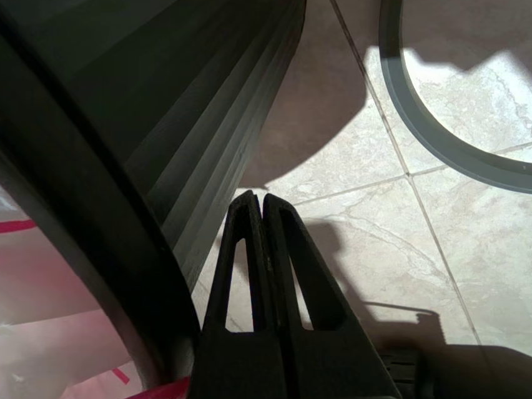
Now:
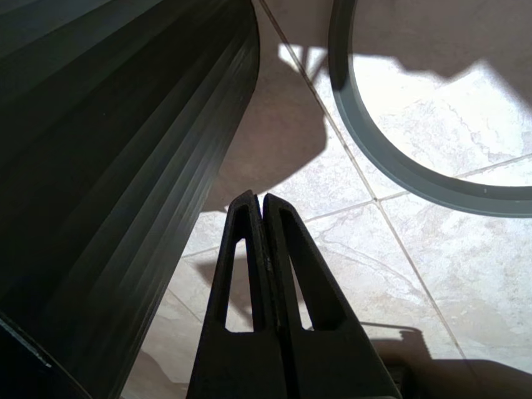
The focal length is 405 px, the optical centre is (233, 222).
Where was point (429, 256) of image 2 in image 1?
[456, 236]
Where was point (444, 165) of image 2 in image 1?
[483, 140]
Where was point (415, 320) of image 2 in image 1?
[434, 303]
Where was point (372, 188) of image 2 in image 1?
[406, 162]
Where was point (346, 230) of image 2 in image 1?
[373, 206]
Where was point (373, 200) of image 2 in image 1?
[405, 174]
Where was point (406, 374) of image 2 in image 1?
[419, 358]
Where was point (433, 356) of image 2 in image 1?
[447, 341]
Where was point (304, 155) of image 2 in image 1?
[339, 124]
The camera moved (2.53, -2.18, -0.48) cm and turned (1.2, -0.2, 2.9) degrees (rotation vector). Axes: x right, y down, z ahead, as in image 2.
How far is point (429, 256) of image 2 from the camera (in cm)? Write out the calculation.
Same point in image 1: (456, 236)
Lens distortion: small
With the camera's turn undone = (456, 236) rotated by (-1.2, 0.2, -2.9) degrees = (459, 233)
Shift in x = 459 - 429 = 30 px
Pixels from centre = 459 - 233 = 226 px
Depth = (focal length · move right - pixels from centre · move ahead) / shift = (405 · 2.53 - 226 · (-0.48)) / 30 = (1024.65 - (-108.48)) / 30 = 1133.13 / 30 = 37.8 cm
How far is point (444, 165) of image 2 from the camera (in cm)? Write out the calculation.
Same point in image 1: (483, 140)
Lens distortion: small
With the camera's turn undone = (483, 140) rotated by (-1.2, 0.2, -2.9) degrees = (480, 136)
Shift in x = 480 - 444 = 36 px
Pixels from centre = 480 - 233 = 247 px
Depth = (focal length · move right - pixels from centre · move ahead) / shift = (405 · 2.53 - 247 · (-0.48)) / 36 = (1024.65 - (-118.56)) / 36 = 1143.21 / 36 = 31.8 cm
